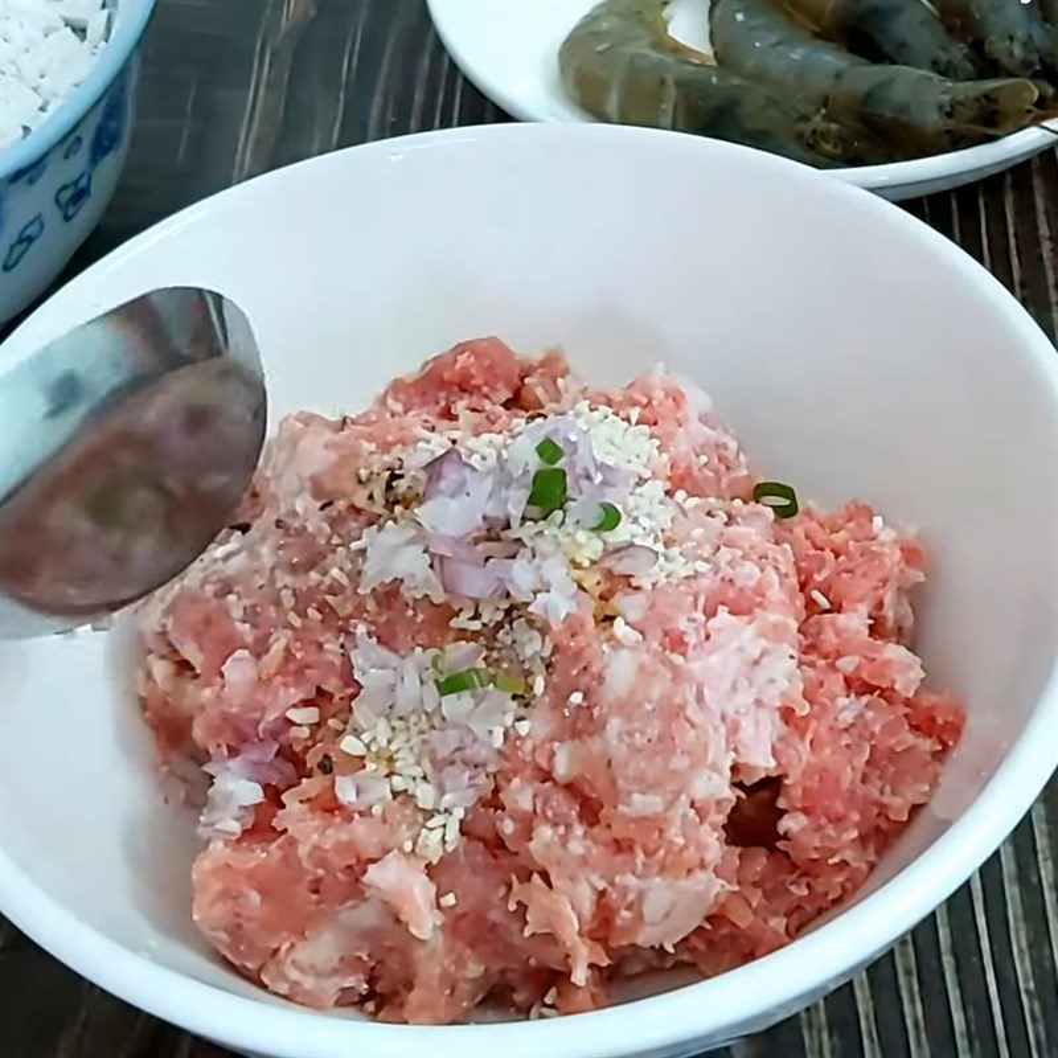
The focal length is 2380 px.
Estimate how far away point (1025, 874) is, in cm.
45.4
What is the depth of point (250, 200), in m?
0.47
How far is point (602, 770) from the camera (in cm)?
38.8
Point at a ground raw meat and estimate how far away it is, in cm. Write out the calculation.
Pixel: (529, 696)
Opposite edges: (152, 722), (919, 669)
Span in the image = √((919 - 152)² + (722 - 669)²) = 769 px
Actual span ≈ 13.0 cm
Distance = focal length · actual span / span in the image = 2380 · 13.0 / 769 = 40.2 cm
